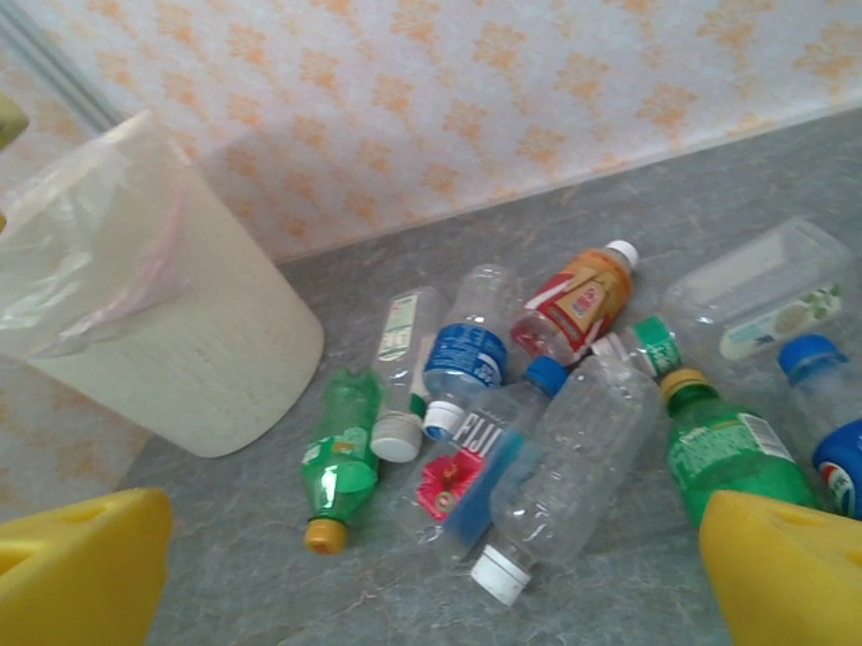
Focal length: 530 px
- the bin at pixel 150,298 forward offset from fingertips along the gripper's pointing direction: 34 cm
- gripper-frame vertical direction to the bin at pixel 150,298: down
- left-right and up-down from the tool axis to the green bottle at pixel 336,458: left 8 cm; down 21 cm
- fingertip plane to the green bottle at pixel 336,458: 26 cm
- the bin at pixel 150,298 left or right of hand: left
